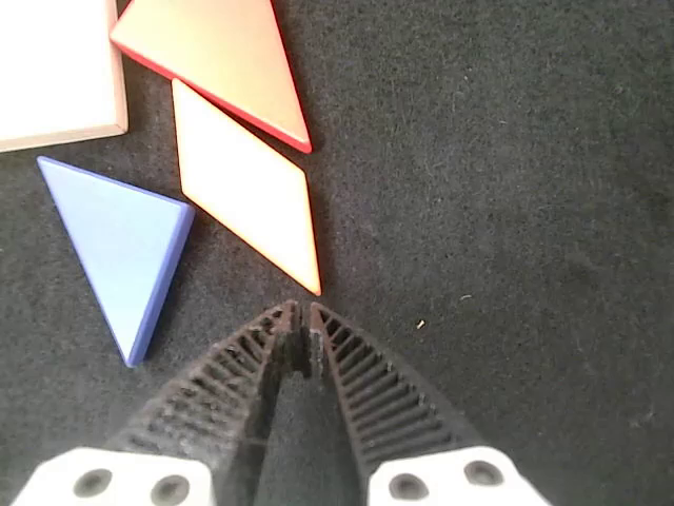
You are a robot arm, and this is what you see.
Estimate the camera's range to the purple triangle at (x=123, y=241). Use a full sentence. The purple triangle at (x=123, y=241) lies at roughly 5.2 in from the camera.
Estimate the camera's range to the orange parallelogram at (x=243, y=186). Use a full sentence. The orange parallelogram at (x=243, y=186) lies at roughly 5.2 in from the camera.
Estimate the camera's range to the surface at (x=634, y=261). Use a full sentence. The surface at (x=634, y=261) lies at roughly 5.3 in from the camera.
Estimate the camera's range to the surface at (x=401, y=279). Use a full sentence. The surface at (x=401, y=279) lies at roughly 5.3 in from the camera.
Estimate the camera's range to the surface at (x=489, y=336). Use a full sentence. The surface at (x=489, y=336) lies at roughly 5.3 in from the camera.
